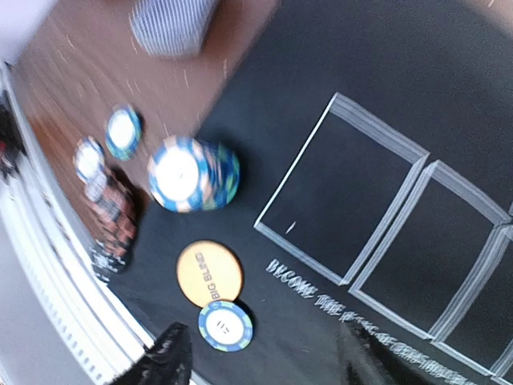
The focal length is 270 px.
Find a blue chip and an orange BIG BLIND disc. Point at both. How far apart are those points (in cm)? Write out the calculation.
Blue chip: pixel (225, 325), depth ≈ 17.2 cm
Orange BIG BLIND disc: pixel (209, 272), depth ≈ 18.0 cm
Gap in the image plane ≈ 3.8 cm
Depth gap = 18.0 − 17.2 = 0.8 cm
Distance = √(gap in the image plane² + depth gap²) = √(3.8² + 0.8²) = 3.9 cm
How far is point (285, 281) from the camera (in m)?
0.169
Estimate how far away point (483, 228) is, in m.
0.137
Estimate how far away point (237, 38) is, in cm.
19.5
